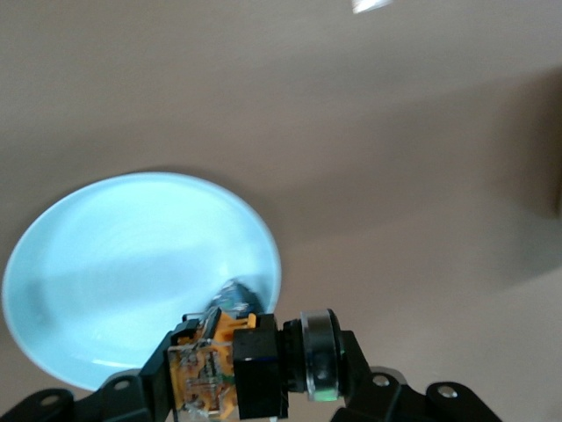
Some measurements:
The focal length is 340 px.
How far away does the spot at pixel (206, 374) sit from the point where this was shot, in centimetres? Number only.
12.6
Please tell me the depth of point (107, 301) as seen from the camera. Measure in centimetres. Number only.
25.5
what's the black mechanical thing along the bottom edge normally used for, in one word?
gripping
Which one is less deep in the scene, the plate at pixel (115, 255) or point (445, 226)?
plate at pixel (115, 255)
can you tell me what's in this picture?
a light blue plate sits on a plain grayish-brown surface, with a shiny crinkly object near its edge and a black robot gripper with an orange see-through part in front.
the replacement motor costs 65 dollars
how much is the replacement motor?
the replacement motor costs 65 dollars.
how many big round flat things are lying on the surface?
just one
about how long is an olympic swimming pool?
50 meters
